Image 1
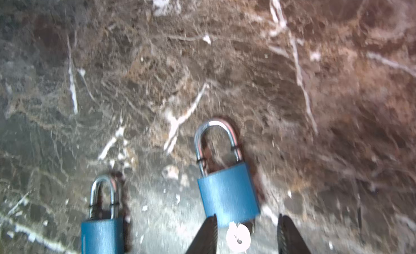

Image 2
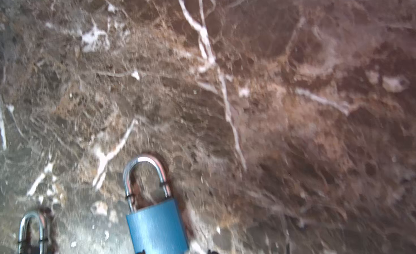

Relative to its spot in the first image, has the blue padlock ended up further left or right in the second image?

Left.

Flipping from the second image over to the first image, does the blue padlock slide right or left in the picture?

Right.

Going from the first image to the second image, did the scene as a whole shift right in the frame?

No.

